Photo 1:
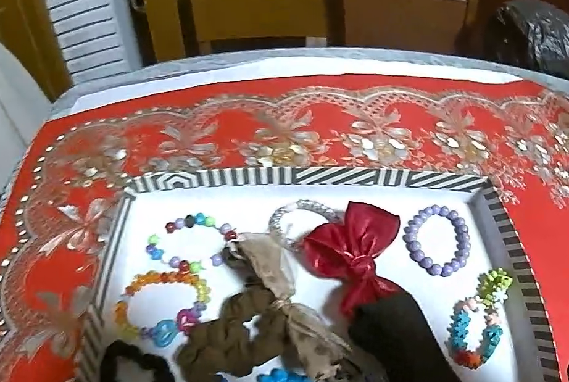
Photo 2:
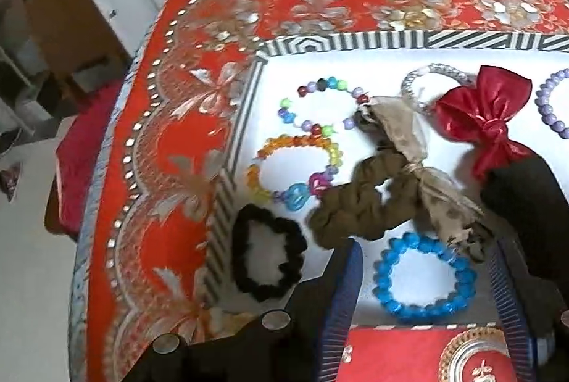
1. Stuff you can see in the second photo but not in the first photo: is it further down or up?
down
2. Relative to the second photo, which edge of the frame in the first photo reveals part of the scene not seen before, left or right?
right
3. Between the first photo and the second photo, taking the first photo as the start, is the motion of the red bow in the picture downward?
no
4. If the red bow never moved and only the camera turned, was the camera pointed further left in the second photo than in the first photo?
yes
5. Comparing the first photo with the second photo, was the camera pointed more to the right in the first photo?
yes
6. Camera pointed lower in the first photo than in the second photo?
no
